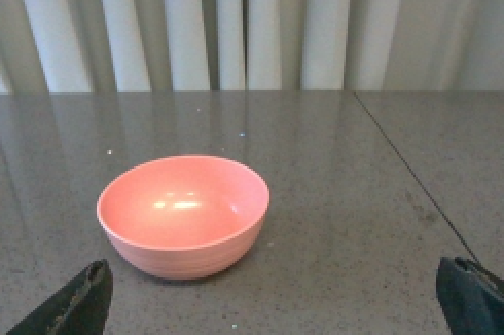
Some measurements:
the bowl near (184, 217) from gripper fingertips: 0.282 meters
